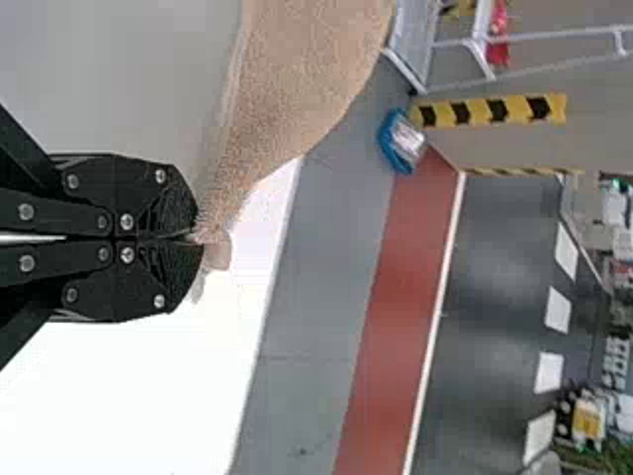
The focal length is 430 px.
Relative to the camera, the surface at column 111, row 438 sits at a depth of 0.43 m.
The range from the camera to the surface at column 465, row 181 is 3.20 m.
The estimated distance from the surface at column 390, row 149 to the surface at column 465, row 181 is 1.26 m.
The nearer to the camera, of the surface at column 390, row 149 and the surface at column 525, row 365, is the surface at column 390, row 149.
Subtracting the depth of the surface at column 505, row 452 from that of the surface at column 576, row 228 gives 2.21 m.
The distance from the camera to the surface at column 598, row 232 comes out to 7.38 m.
